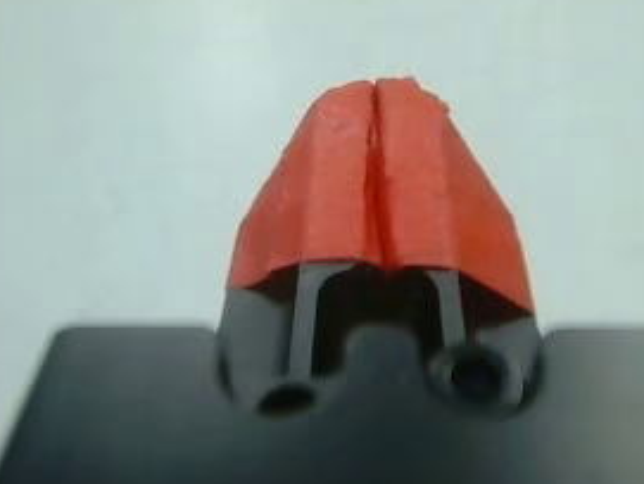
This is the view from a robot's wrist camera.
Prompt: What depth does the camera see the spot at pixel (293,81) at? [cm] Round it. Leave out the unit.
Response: 41

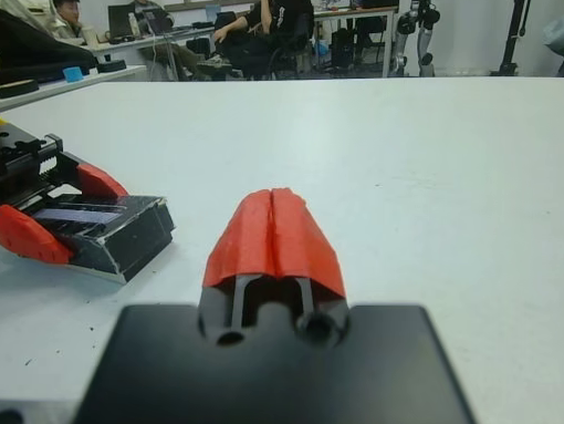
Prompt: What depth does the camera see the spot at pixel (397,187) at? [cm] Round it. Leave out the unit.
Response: 28

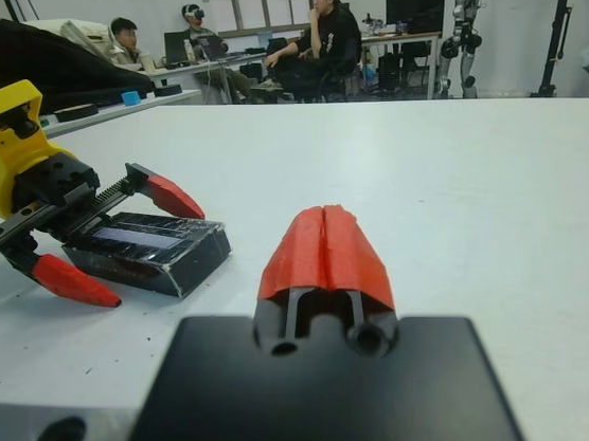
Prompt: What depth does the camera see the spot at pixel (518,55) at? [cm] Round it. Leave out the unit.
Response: 235

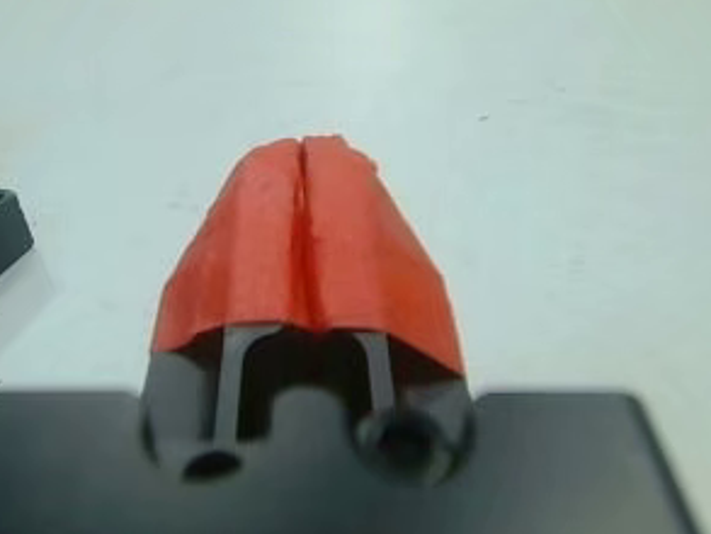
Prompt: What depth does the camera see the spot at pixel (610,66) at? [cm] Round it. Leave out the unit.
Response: 32

